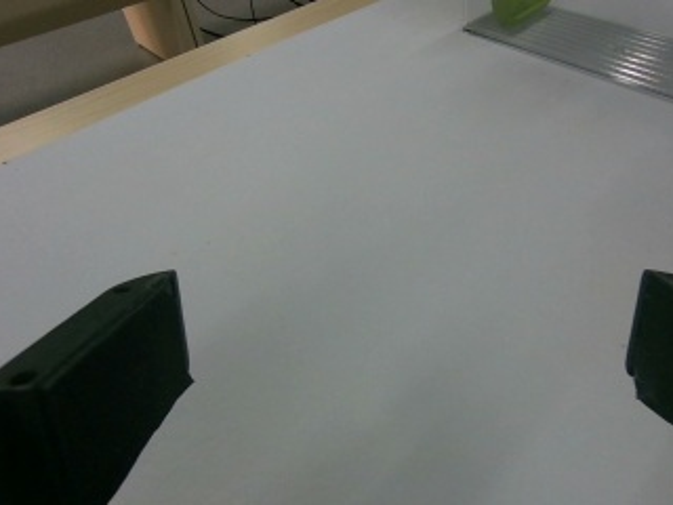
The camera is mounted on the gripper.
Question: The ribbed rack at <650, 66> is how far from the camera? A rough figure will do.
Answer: 13 in

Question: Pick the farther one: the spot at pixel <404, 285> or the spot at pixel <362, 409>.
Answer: the spot at pixel <404, 285>

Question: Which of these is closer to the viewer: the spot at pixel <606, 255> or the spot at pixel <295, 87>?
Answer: the spot at pixel <606, 255>

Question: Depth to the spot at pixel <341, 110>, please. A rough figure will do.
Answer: 13 in

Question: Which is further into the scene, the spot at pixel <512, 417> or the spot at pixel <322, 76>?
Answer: the spot at pixel <322, 76>

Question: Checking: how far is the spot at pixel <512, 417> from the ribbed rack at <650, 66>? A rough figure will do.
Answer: 13 in

